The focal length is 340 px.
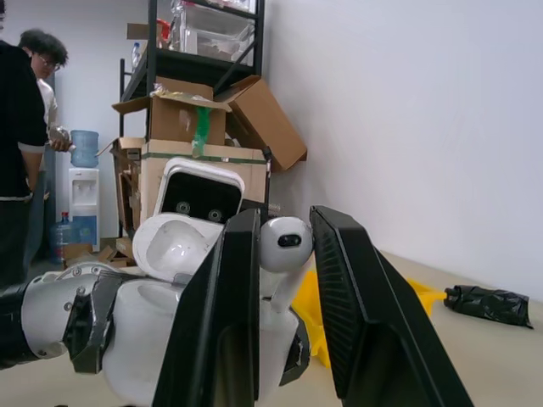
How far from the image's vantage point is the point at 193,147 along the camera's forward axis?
96.2 cm

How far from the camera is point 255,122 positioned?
43.80 inches

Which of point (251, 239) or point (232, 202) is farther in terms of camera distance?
point (232, 202)

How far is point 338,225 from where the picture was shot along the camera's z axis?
80mm

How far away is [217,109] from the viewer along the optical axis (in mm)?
1075

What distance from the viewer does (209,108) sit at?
105.8cm

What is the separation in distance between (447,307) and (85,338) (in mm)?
589

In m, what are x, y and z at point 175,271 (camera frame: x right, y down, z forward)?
(-0.039, 0.029, 0.140)

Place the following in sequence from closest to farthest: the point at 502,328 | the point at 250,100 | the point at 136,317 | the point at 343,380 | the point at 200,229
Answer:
the point at 343,380
the point at 136,317
the point at 200,229
the point at 502,328
the point at 250,100

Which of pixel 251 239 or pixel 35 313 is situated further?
pixel 35 313

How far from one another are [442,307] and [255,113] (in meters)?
0.801

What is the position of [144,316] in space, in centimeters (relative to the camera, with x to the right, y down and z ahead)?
(-4.5, 4.2, 12.3)

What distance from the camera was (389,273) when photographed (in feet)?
0.221

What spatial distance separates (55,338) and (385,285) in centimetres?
22.9

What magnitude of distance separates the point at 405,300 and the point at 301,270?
0.041m

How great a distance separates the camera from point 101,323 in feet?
0.410

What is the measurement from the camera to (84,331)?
124 mm

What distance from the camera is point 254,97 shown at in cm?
110.3

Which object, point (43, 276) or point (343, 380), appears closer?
point (343, 380)

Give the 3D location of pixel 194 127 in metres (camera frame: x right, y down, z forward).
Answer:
(-0.231, -0.242, 1.068)

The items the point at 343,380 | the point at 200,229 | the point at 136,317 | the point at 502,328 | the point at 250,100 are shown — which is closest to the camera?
the point at 343,380

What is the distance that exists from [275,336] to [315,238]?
4.1 centimetres

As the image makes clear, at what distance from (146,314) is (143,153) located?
106.1cm
